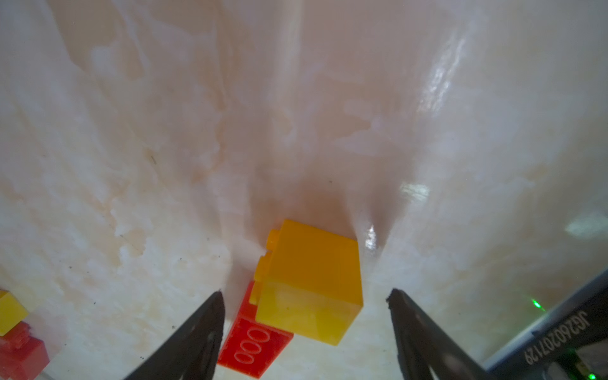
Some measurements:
Prompt: To bring the yellow brick seen at x=313, y=280 horizontally closer to the printed code seen at x=556, y=343, is moving it leftward in the image the wrong way?
Response: yes

Prompt: If a background remover erased everything farther away than the nearer of the yellow brick seen at x=313, y=280 and the red brick seen at x=253, y=343, would the yellow brick seen at x=313, y=280 survive?
Response: yes

Prompt: Which way would you flick the printed code seen at x=556, y=343, left or right from the camera's view, to widen its gap to the yellow brick seen at x=313, y=280?
Response: right

